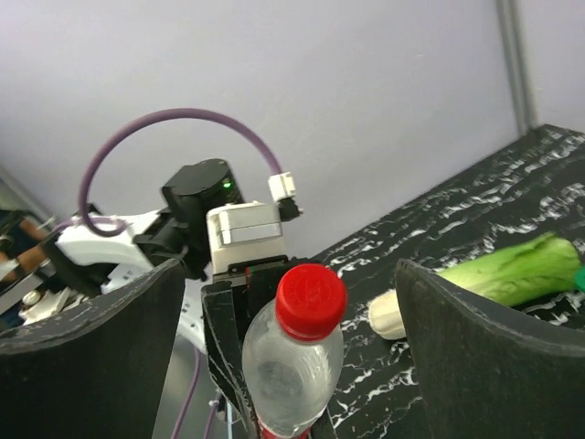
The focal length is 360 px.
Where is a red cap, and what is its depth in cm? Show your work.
Pixel: (312, 294)
Endpoints: (311, 263), (311, 340)
Apparent size = 340 − 263 = 77 px
True size ≈ 3.4 cm
Distance = focal length × true size ÷ apparent size = 360 × 3.4 ÷ 77 = 15.9 cm
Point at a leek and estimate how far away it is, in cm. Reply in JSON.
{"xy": [515, 274], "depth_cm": 48.7}
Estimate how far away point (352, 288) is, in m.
0.711
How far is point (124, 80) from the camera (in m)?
0.658
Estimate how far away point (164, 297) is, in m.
0.123
